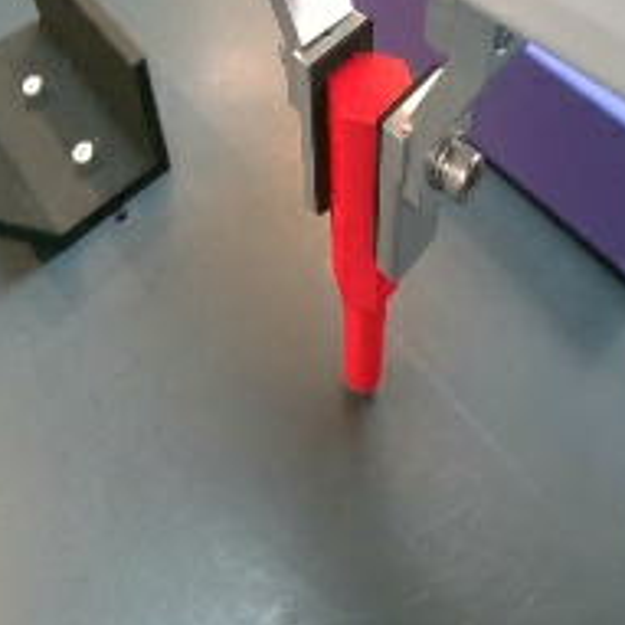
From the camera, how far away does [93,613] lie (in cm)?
17.4

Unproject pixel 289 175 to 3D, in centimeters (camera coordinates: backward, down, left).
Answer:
(-25.8, -5.2, 1.1)

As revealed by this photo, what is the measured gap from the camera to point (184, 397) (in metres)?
0.208

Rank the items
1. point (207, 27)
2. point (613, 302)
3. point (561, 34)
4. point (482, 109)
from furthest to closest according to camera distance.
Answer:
point (207, 27) > point (482, 109) > point (613, 302) > point (561, 34)

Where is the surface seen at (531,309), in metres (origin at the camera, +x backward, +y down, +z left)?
(-0.223, -0.001, -0.098)

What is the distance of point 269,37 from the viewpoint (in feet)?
0.998

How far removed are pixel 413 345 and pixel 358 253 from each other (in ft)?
0.223

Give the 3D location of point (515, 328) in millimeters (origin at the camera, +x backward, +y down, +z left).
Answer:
(-219, 5, -89)

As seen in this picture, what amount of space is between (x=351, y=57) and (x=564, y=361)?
138mm

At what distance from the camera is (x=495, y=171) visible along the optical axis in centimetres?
25.8

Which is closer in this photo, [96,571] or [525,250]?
[96,571]

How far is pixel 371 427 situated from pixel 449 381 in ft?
0.121

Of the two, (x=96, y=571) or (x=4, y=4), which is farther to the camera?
(x=4, y=4)

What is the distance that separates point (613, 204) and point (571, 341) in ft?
0.159

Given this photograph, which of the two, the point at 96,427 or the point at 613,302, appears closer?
the point at 96,427

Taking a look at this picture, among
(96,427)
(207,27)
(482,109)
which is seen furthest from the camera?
(207,27)

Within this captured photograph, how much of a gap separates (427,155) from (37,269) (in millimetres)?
191

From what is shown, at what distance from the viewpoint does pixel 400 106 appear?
0.400 feet

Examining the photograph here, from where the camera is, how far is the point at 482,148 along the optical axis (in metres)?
0.257

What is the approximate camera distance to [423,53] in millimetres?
259

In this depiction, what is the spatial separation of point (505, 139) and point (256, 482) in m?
0.168

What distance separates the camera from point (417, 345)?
21.6cm

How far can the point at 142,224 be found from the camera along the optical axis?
24.6cm
